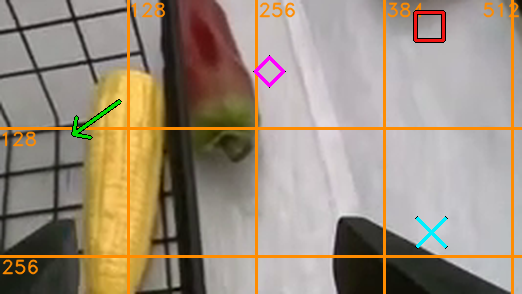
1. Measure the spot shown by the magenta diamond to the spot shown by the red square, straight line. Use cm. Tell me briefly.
Just about 9.2 cm.
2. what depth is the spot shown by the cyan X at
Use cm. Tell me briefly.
The camera is 31.3 cm from the spot shown by the cyan X.
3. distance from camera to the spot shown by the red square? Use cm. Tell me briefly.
Around 37.4 cm.
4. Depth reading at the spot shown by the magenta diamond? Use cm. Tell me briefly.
I'd estimate 36.3 cm.
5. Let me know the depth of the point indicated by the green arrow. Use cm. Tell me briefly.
About 34.7 cm from the camera.
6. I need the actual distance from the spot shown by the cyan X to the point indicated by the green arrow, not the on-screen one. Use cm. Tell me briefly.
roughly 19.1 cm
